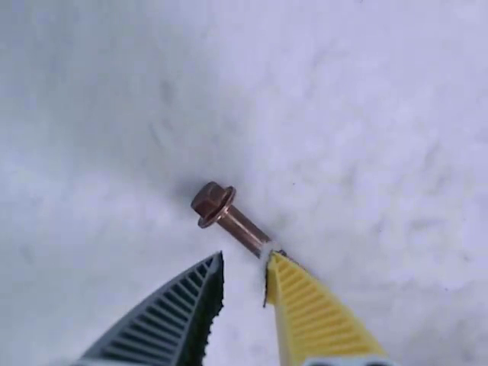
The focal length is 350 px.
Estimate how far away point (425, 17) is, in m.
0.119
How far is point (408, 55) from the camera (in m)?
0.123
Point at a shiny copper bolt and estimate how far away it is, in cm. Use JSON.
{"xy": [229, 218], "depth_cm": 13.4}
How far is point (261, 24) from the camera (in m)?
0.117
